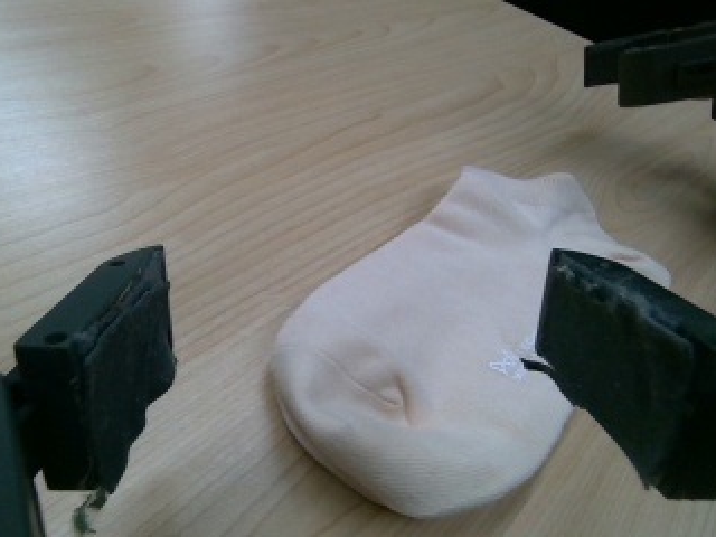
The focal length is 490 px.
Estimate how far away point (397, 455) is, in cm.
12.4
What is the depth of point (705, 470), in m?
0.067
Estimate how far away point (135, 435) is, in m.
0.083
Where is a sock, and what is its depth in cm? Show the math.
Position in the image: (417, 408)
Edge pixels: (376, 251), (558, 433)
Size in pixels = √((558 − 376)² + (433 − 251)²) = 257 px
Actual size ≈ 8.1 cm
Distance from the camera = focal length × actual size / size in pixels = 490 × 8.1 / 257 = 15.4 cm
